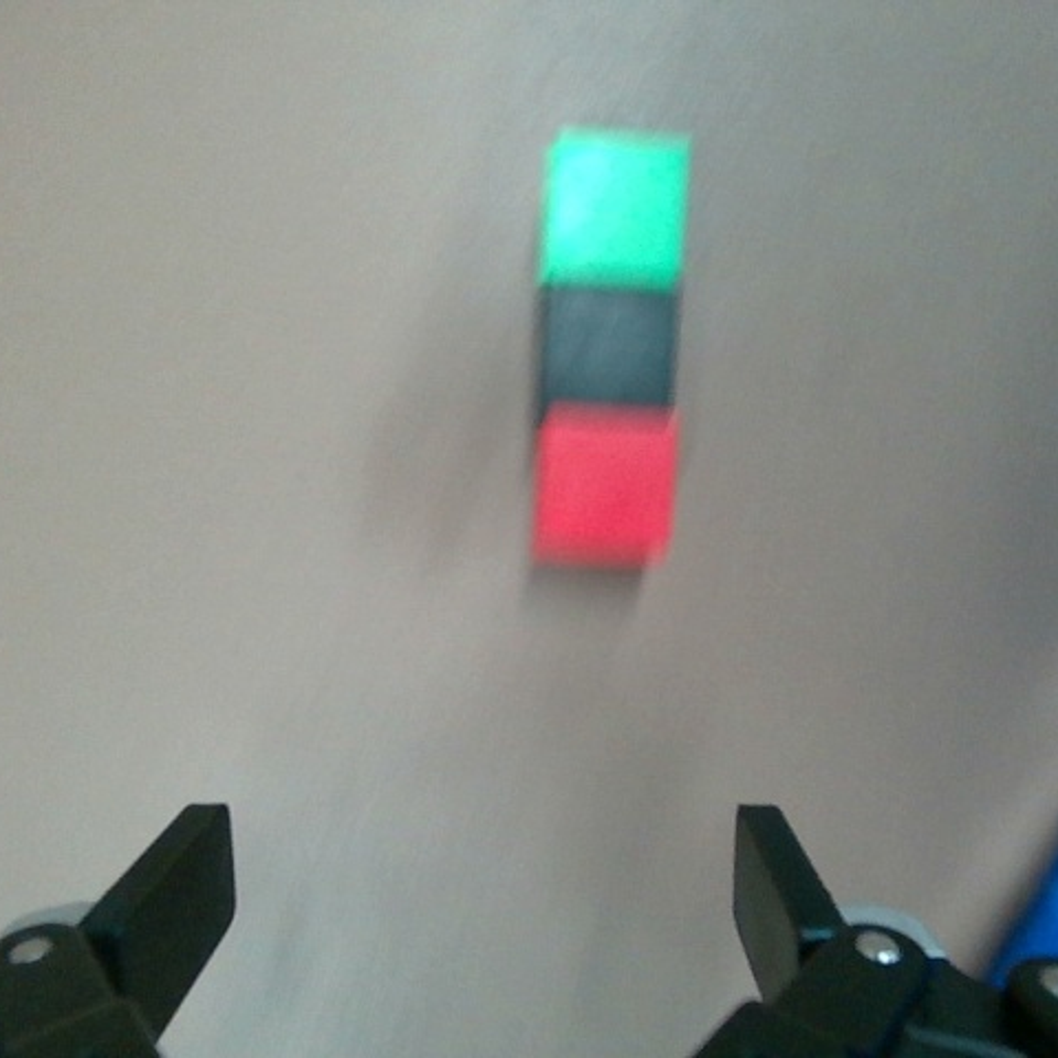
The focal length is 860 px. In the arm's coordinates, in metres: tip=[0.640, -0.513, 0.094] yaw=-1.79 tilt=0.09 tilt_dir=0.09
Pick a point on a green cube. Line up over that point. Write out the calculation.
Green cube: pixel (613, 208)
Going straight down, the gripper lands at: (517, 735)
Error right in the image ≈ 0.031 m
Error up in the image ≈ 0.148 m
Image right, in the arm's axes = (cos(yaw), sin(yaw)) = (cos(-1.79), sin(-1.79)) = (-0.217, -0.976)
Image up, in the arm's axes = (-sin(yaw), cos(yaw)) = (0.976, -0.217)
Move = error right × image right + error up × image up = 0.031 × (-0.217, -0.976) + 0.148 × (0.976, -0.217) = (0.138, -0.062) m
New position = tip + move = (0.640, -0.513) + (0.138, -0.062) = (0.778, -0.575) m
Length of the move = √(0.138² + (-0.062)²) = 0.151 m
Lined up before moving (within 0.02 m)? 0.151 ≥ 0.02, so no
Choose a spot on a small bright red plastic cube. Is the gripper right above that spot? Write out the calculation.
Small bright red plastic cube: pixel (605, 501)
Going straight down, the gripper lands at: (517, 735)
Error right in the image ≈ 0.026 m
Error up in the image ≈ 0.071 m
Image right, in the arm's axes = (cos(yaw), sin(yaw)) = (cos(-1.79), sin(-1.79)) = (-0.217, -0.976)
Image up, in the arm's axes = (-sin(yaw), cos(yaw)) = (0.976, -0.217)
Move = error right × image right + error up × image up = 0.026 × (-0.217, -0.976) + 0.071 × (0.976, -0.217) = (0.064, -0.041) m
New position = tip + move = (0.640, -0.513) + (0.064, -0.041) = (0.704, -0.554) m
Length of the move = √(0.064² + (-0.041)²) = 0.076 m
Lined up (within 0.02 m)? 0.076 ≥ 0.02, so no
